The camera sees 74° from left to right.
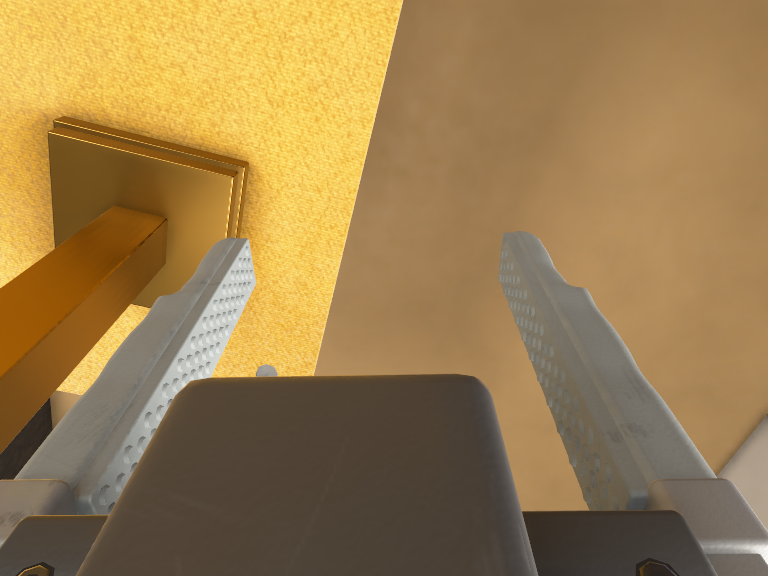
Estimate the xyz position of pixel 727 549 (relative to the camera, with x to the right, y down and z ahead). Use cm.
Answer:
(4.5, 3.4, 6.7)

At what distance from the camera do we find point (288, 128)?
469 millimetres

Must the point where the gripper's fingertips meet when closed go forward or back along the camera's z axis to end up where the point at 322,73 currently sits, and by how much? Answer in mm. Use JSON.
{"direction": "forward", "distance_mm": 278}

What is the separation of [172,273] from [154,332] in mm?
417

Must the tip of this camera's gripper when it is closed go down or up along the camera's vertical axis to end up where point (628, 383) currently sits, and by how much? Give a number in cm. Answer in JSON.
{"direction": "down", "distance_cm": 2.8}

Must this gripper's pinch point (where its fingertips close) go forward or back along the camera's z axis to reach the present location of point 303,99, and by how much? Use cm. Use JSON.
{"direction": "forward", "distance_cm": 28.8}

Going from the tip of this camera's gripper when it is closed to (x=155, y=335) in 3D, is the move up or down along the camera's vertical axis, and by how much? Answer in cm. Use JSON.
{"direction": "down", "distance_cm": 2.0}

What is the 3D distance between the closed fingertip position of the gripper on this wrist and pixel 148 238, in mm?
336

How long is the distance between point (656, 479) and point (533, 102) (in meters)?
1.207

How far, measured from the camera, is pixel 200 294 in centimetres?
13.2

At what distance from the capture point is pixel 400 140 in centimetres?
120.2

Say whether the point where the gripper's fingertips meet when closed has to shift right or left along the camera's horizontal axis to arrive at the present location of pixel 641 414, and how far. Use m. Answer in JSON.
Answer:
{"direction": "right", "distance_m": 0.047}

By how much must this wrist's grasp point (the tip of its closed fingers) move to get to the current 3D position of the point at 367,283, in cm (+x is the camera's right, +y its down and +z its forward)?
(-4.2, -0.2, 122.0)

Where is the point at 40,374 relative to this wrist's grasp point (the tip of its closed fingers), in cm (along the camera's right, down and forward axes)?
(-20.5, 6.2, 14.2)

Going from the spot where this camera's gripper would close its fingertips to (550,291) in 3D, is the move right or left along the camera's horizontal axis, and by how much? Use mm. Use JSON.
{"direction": "right", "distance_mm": 44}

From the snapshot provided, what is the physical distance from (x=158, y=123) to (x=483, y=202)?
0.926 meters

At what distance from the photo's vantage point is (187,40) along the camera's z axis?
1.426ft

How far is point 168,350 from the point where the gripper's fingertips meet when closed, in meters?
0.076

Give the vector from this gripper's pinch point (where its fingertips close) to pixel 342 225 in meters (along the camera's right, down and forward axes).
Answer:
(-0.039, -0.053, 0.346)

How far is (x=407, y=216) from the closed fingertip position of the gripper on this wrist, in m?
1.140
